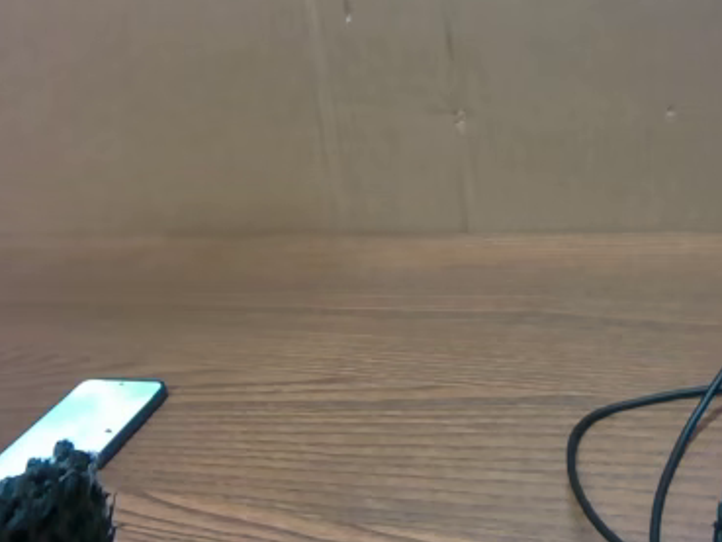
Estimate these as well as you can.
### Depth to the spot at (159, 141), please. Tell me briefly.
The distance between the lens and the spot at (159, 141) is 75.2 centimeters.

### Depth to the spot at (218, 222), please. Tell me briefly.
The distance between the lens and the spot at (218, 222) is 77.1 centimeters.

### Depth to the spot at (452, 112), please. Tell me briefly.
The distance between the lens and the spot at (452, 112) is 60.7 centimeters.

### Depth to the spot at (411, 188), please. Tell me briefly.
The distance between the lens and the spot at (411, 188) is 65.7 centimeters.

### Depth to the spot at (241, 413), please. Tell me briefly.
The distance between the lens and the spot at (241, 413) is 44.2 centimeters.

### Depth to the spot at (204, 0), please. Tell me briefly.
The distance between the lens and the spot at (204, 0) is 65.7 centimeters.

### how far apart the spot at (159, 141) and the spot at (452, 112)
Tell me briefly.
As the crow flies, the spot at (159, 141) to the spot at (452, 112) is 35.0 centimeters.

